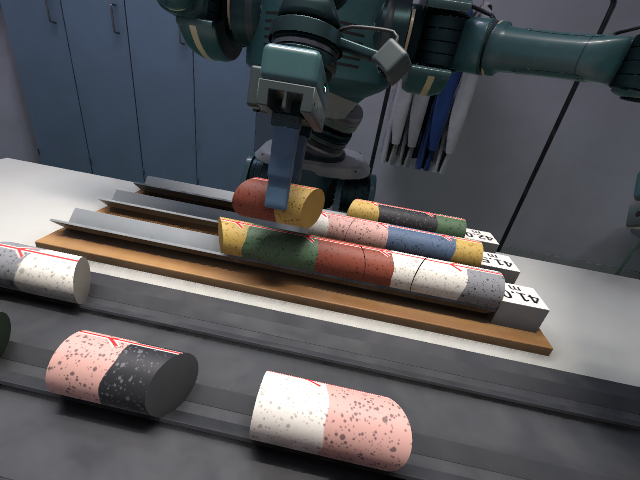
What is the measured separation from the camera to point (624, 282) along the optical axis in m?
0.521

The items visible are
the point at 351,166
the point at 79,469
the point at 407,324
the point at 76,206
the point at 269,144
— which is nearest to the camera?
the point at 79,469

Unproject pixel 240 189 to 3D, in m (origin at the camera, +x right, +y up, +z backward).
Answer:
(-0.077, 0.049, -0.312)

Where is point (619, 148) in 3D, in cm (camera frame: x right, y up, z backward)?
(189.2, 57.8, -203.8)

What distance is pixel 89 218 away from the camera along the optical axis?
1.323 feet

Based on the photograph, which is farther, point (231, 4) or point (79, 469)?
point (231, 4)

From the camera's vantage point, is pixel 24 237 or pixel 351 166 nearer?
pixel 24 237

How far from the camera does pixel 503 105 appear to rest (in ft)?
6.629

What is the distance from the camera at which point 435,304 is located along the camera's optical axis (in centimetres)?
37.2

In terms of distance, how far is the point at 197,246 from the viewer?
0.393m

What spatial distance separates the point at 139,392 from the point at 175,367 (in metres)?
0.025

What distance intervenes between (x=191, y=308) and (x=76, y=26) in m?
2.140

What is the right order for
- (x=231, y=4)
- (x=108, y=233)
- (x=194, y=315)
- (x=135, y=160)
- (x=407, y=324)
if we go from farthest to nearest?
(x=135, y=160), (x=231, y=4), (x=108, y=233), (x=407, y=324), (x=194, y=315)

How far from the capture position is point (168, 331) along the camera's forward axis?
0.952 ft

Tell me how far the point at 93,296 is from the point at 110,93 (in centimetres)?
198.5

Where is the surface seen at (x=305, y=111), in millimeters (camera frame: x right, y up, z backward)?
(-12, 103, -260)

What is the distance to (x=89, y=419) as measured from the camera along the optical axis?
21.5cm

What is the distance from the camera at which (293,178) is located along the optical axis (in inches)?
13.63

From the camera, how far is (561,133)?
2.045 meters

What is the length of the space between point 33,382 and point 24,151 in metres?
2.572

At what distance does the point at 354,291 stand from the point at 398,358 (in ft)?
0.309

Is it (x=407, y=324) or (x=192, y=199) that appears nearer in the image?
(x=407, y=324)

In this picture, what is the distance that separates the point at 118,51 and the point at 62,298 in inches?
77.05
